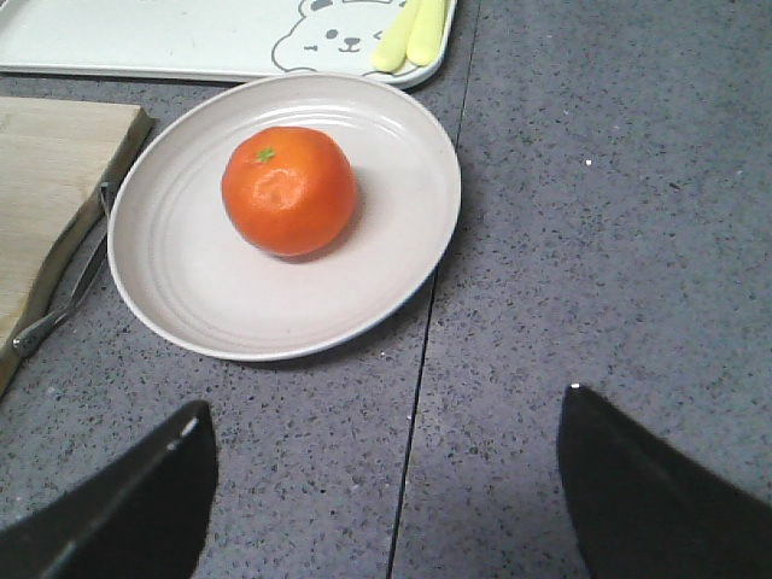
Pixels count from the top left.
Prompt: The white tray near (239, 41), left or right of the fingertips, and how much? In m, please.
Response: 0.106 m left

Prompt: Which way is the orange near (287, 177) from the fingertips, left or right, and how far? In m, please.
Response: 0.048 m left

Prompt: Compute the distance from the fingertips to the plate near (221, 298). In m, please.
Response: Approx. 0.226 m

Prompt: depth of the orange near (287, 177)
In m, please.
Response: Approx. 0.289 m

Prompt: The white tray near (239, 41) — how far ahead of the fingertips along the approach axis? In m, please.
Response: Approx. 0.375 m

